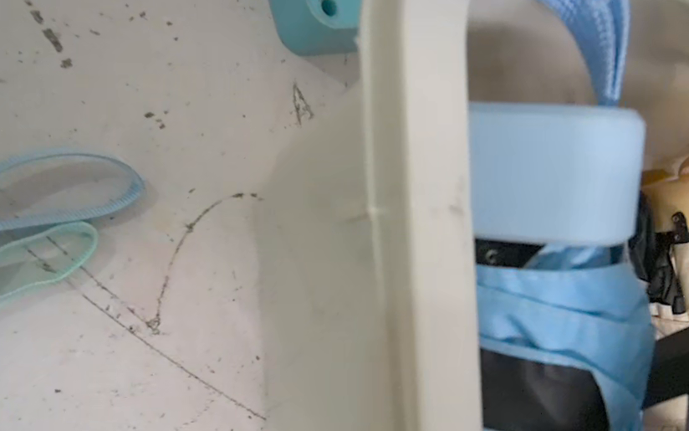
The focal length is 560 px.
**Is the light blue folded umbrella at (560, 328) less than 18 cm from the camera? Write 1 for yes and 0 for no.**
1

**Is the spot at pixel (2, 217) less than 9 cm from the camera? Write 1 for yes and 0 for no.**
0

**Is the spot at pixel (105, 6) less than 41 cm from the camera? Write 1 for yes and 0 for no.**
1

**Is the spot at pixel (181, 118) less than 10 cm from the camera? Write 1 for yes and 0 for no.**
0

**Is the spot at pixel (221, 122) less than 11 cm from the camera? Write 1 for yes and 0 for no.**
0

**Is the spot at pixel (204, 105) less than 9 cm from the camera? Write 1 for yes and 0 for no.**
0

